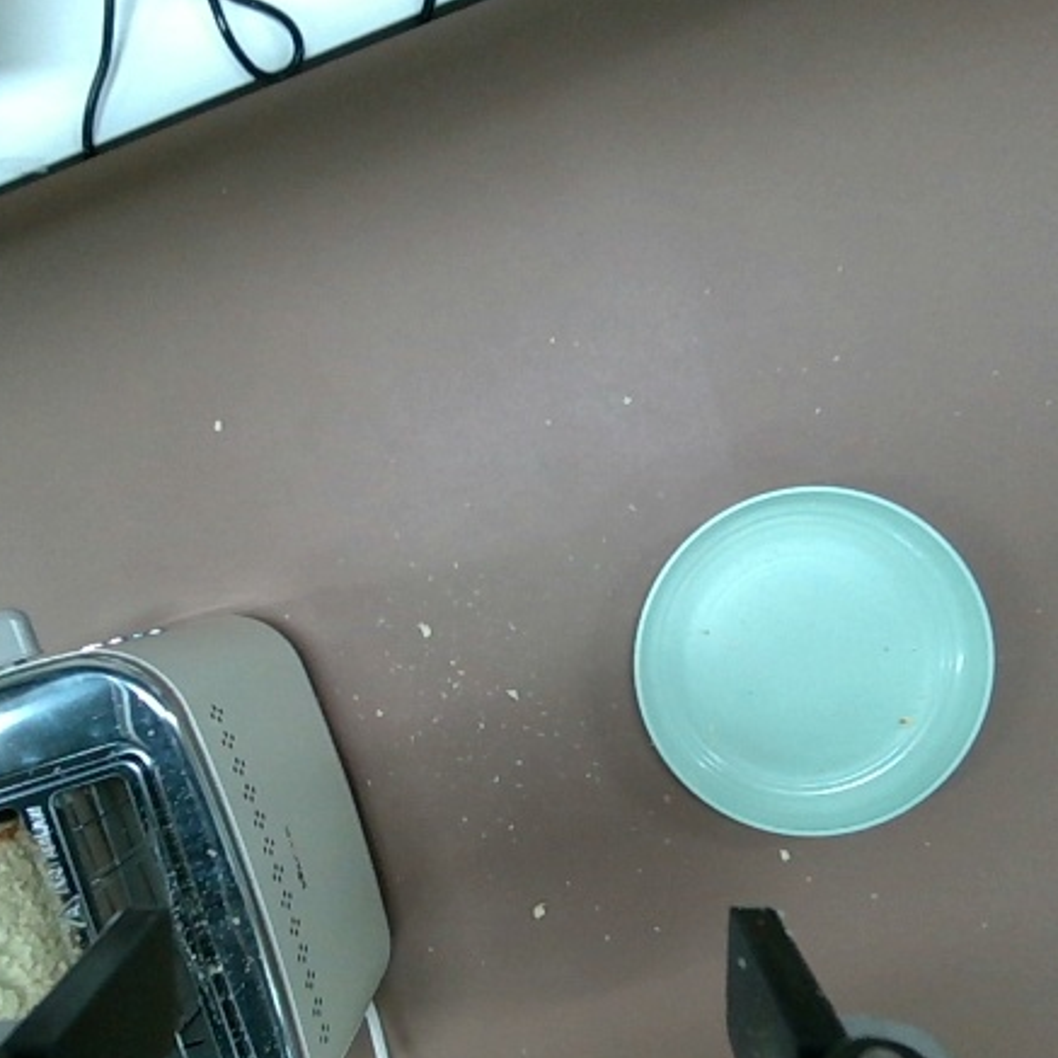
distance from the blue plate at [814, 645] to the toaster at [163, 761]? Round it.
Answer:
14 in
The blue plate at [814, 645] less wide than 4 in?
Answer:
no
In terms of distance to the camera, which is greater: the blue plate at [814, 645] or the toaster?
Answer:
the blue plate
